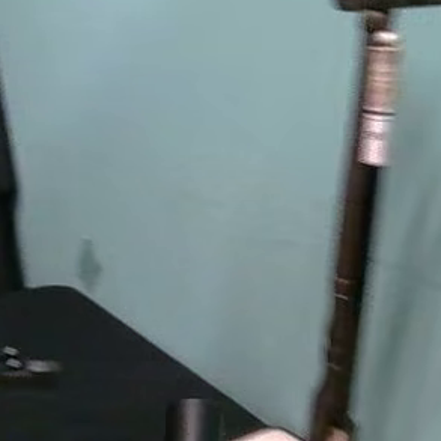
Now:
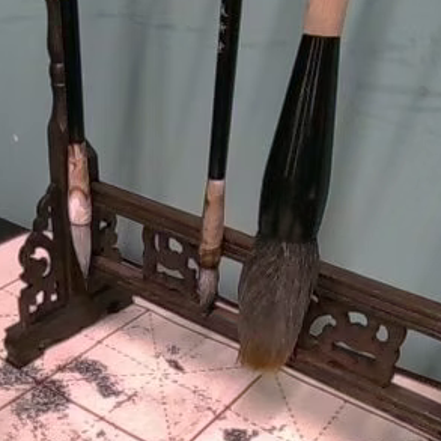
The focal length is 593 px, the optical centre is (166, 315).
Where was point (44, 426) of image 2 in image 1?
out of view
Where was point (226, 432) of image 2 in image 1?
out of view
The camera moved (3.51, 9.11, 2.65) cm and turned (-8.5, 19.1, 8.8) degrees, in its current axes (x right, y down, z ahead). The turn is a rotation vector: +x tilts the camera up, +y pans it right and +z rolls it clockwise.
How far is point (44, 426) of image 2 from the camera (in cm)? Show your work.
In image 1: out of view, so can't triangulate
Depth by eye ≈ 31.8 cm
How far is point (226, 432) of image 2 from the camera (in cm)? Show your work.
In image 1: out of view, so can't triangulate
Depth by eye ≈ 31.6 cm
